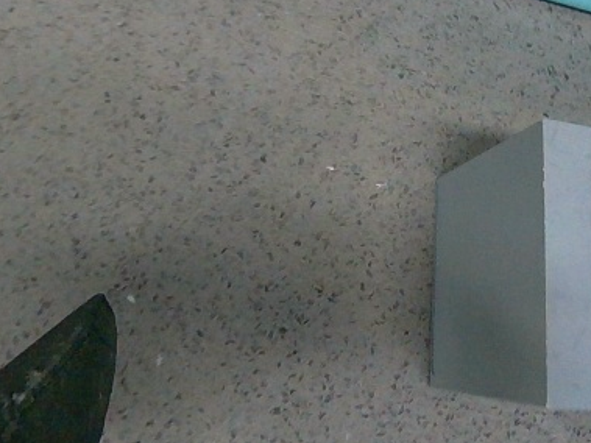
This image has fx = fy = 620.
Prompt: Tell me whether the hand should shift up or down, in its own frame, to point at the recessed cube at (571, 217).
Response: down

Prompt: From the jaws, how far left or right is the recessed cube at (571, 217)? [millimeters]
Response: right 71 mm

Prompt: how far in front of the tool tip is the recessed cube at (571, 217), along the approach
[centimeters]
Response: 8.5 cm

